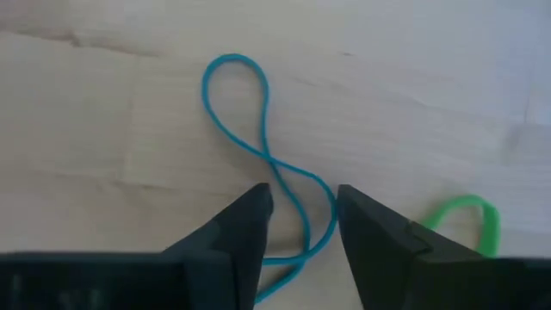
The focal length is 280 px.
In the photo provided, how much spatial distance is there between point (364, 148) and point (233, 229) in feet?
0.187

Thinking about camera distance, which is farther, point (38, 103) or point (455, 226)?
point (455, 226)

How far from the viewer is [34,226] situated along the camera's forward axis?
3.45 inches

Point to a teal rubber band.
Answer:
[259, 129]

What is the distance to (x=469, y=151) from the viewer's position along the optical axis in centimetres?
10.4

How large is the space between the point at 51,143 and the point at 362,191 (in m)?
0.104

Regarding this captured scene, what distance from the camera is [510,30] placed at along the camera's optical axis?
0.335ft

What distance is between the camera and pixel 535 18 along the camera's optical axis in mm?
103

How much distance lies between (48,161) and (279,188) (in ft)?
0.244

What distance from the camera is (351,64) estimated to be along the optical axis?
0.316 feet

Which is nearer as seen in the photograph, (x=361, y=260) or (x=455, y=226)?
(x=361, y=260)

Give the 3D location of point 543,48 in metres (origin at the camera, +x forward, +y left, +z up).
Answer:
(0.103, -0.101, 0.040)

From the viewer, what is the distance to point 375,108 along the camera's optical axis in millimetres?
98

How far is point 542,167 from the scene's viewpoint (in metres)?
0.106

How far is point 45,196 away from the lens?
8.7 cm

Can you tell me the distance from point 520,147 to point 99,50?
6.02 inches

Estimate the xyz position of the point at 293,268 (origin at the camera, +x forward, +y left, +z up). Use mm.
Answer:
(101, -7, -41)
